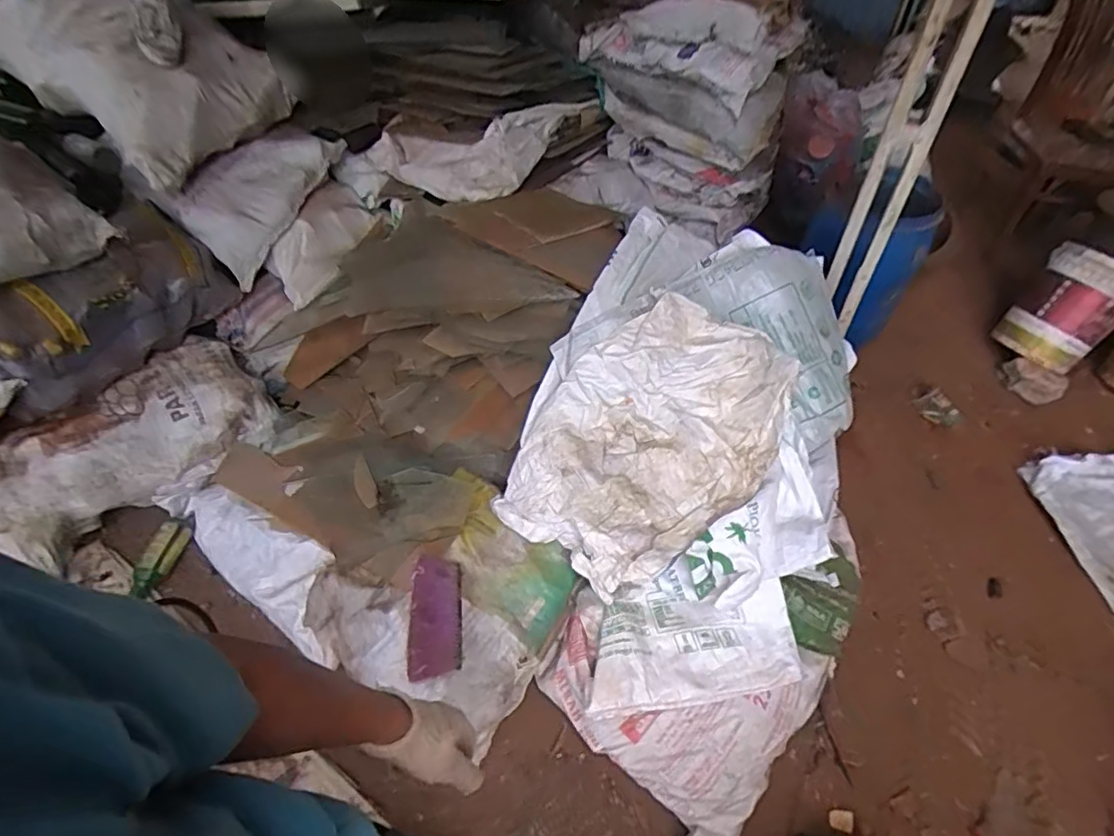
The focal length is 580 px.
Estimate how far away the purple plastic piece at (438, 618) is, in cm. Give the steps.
Edges: (436, 555), (432, 679)
Physical span ≈ 26.3 cm
Span in pixels = √((436 − 432)² + (679 − 555)²) = 124 px
Depth = focal length × physical span / span in pixels = 580 × 26.3 / 124 = 123.0 cm
